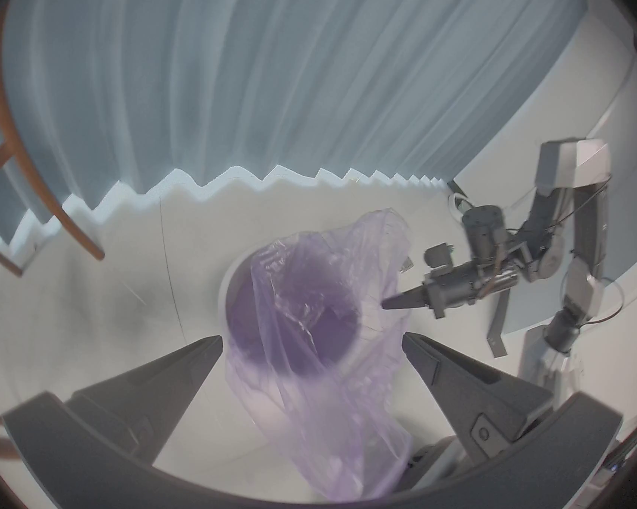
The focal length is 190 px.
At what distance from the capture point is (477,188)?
1.506m

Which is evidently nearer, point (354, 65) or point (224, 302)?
point (224, 302)

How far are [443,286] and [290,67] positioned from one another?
0.573 meters

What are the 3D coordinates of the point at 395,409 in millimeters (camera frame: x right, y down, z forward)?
(241, 478, 488)

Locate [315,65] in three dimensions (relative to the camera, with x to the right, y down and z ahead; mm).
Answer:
(-2, -520, 391)

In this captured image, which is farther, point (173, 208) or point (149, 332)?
point (173, 208)

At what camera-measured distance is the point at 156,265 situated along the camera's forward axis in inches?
15.97

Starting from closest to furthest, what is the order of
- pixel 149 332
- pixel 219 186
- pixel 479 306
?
pixel 149 332 < pixel 219 186 < pixel 479 306

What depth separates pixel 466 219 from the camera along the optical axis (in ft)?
0.712

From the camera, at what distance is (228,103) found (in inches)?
14.97

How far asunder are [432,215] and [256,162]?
112.6cm

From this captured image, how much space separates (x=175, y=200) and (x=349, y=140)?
26.49 inches

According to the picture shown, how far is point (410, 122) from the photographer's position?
725 mm

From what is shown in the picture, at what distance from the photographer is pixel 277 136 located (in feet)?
1.684

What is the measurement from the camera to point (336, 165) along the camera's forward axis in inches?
31.83

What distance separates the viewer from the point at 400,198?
3.528ft

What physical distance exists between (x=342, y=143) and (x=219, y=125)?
18.87 inches

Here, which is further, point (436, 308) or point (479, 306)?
point (479, 306)

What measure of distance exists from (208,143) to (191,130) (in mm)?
61

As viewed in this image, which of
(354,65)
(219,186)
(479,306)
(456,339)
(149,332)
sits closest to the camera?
(149,332)

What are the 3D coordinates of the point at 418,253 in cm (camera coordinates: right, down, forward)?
(48.6, -0.3, 89.4)

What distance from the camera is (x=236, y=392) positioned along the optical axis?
1.206ft

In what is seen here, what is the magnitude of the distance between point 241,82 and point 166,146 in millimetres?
279
